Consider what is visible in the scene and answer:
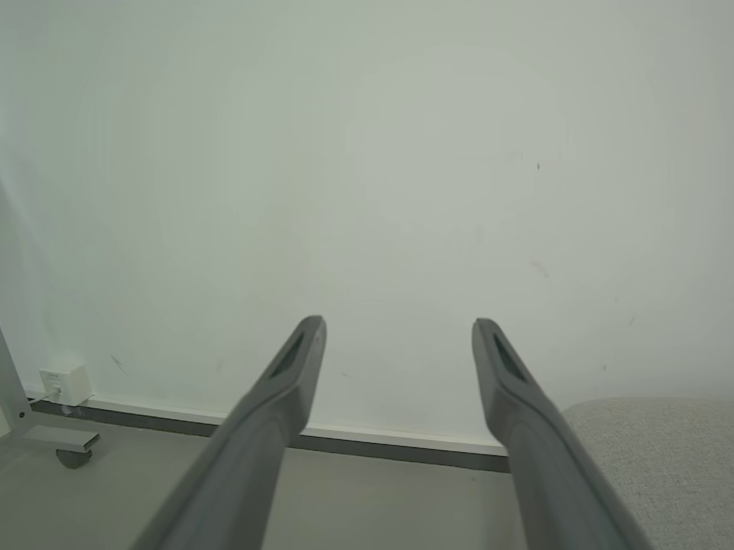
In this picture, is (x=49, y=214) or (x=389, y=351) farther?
(x=49, y=214)

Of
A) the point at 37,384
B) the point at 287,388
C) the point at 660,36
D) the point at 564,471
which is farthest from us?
the point at 37,384

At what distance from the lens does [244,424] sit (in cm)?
7.5

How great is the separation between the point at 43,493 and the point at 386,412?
0.708m

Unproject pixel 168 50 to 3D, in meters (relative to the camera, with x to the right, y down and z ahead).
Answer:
(-0.330, -0.374, 0.670)

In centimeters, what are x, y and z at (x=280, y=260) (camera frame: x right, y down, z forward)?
(-16.1, -2.7, 72.3)

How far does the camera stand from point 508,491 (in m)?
0.681

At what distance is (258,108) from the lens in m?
0.657

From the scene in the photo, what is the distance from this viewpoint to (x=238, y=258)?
74.4 cm

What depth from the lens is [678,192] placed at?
0.522 metres

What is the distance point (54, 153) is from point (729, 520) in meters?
1.125

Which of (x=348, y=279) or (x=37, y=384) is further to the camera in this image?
(x=37, y=384)

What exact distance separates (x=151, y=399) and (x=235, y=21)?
81.2 cm

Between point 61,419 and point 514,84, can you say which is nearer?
point 514,84

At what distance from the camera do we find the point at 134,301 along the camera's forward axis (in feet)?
2.740

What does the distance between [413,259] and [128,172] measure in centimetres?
56.3

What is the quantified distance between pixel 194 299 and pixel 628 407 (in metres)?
0.776

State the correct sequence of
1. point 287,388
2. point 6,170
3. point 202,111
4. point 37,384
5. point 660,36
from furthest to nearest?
point 37,384, point 6,170, point 202,111, point 660,36, point 287,388

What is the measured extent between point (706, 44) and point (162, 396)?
1.198m

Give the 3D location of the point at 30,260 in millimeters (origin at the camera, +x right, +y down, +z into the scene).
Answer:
(-750, -30, 879)

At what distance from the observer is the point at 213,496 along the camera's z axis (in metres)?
0.061

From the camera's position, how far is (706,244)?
0.527 meters

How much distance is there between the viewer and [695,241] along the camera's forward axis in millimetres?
531
